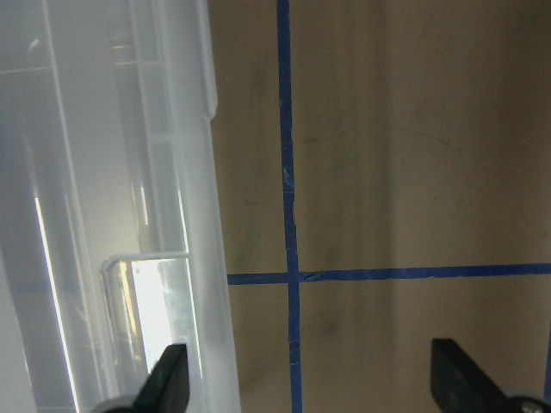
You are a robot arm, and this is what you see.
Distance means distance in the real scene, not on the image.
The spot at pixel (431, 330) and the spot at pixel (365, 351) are 63 mm apart.
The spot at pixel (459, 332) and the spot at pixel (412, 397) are 76 mm apart.
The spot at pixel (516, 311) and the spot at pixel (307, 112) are 257 mm apart.
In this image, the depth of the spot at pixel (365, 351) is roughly 367 mm.
